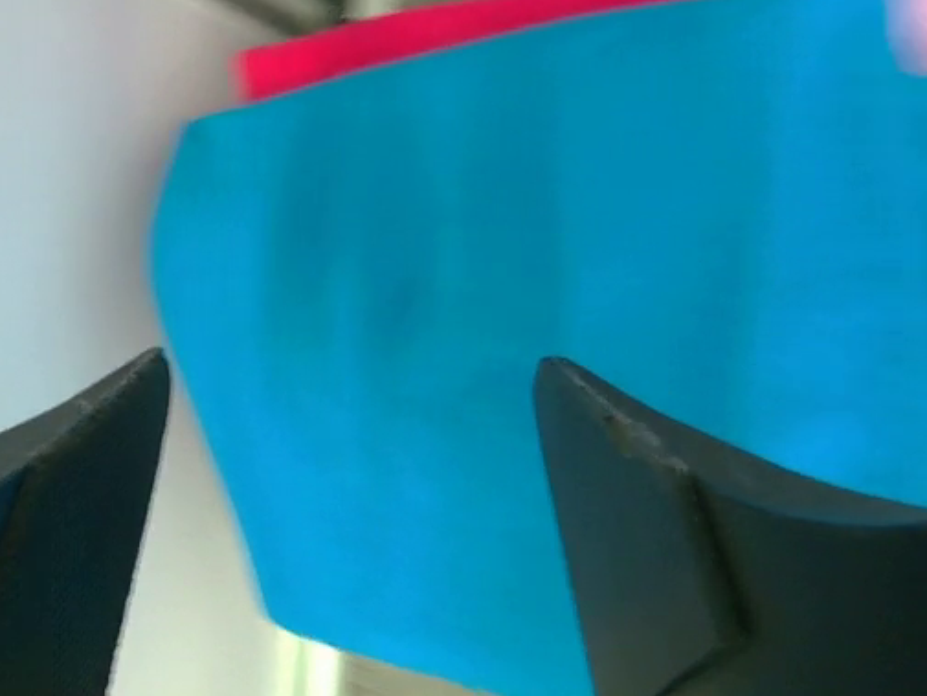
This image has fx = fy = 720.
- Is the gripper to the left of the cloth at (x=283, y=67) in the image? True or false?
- false
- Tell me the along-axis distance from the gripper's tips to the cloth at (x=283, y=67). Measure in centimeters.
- It's 14.2 cm.
